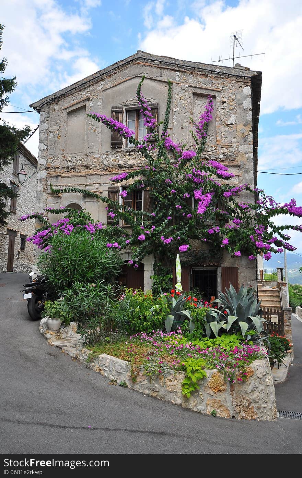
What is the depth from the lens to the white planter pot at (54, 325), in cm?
739.6
